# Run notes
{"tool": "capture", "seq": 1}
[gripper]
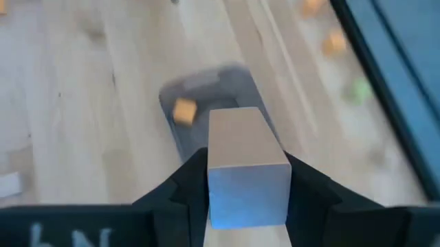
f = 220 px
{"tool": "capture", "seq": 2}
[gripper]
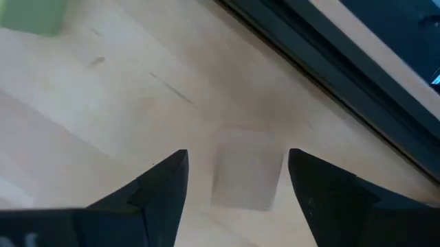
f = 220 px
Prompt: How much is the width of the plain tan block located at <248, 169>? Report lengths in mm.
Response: 36 millimetres wide.

